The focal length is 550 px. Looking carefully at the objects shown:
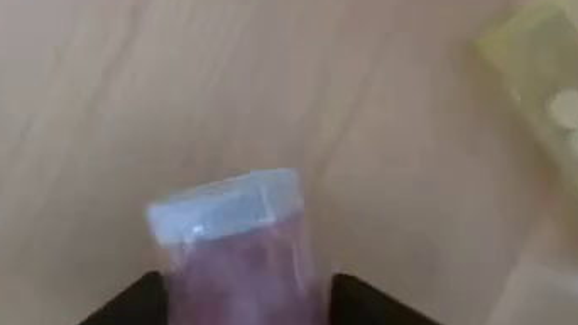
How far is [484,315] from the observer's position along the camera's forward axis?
11.7 centimetres

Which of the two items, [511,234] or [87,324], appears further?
[511,234]

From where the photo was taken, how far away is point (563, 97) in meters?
0.121

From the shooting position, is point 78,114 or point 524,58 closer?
point 78,114

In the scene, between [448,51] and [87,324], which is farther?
[448,51]

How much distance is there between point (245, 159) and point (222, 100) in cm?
1.2

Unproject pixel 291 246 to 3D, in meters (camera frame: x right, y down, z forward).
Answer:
(0.000, 0.016, 0.103)

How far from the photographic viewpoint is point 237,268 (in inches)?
3.92

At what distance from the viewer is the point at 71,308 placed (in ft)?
0.315

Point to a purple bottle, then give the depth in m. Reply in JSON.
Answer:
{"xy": [244, 319], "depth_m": 0.100}

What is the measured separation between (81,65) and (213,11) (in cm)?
2.7

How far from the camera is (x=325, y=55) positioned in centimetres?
10.9

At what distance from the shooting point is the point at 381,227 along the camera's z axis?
0.111 m

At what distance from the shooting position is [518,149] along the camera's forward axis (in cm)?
11.9

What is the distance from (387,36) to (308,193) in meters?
0.034

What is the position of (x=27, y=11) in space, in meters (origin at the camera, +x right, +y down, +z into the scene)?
(-0.048, -0.028, 0.096)

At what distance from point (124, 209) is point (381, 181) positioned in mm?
50

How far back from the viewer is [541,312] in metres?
0.120
